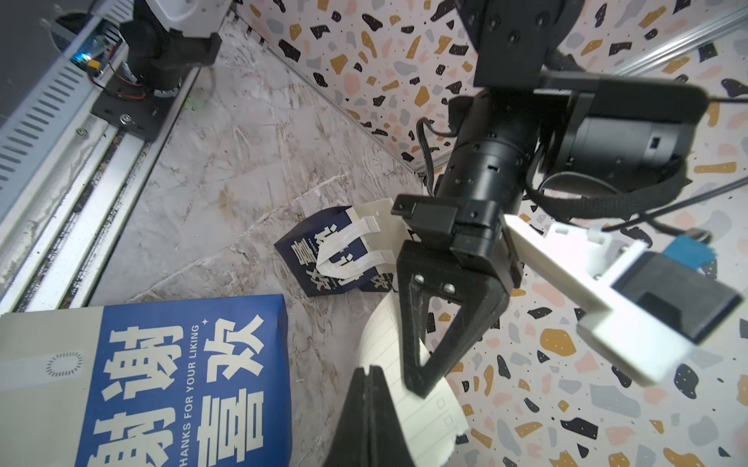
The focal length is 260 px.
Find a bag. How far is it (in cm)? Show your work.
Pixel: (339, 251)
Edge pixels: (336, 206), (350, 289)
Apparent span = √((350 - 336)² + (289 - 206)²) = 84 px
Real span ≈ 13.4 cm
Distance from the camera = focal length × real span / apparent span = 260 × 13.4 / 84 = 41.5 cm
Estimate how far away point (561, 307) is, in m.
0.602
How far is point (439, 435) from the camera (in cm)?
15.1
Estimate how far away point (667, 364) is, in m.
0.110
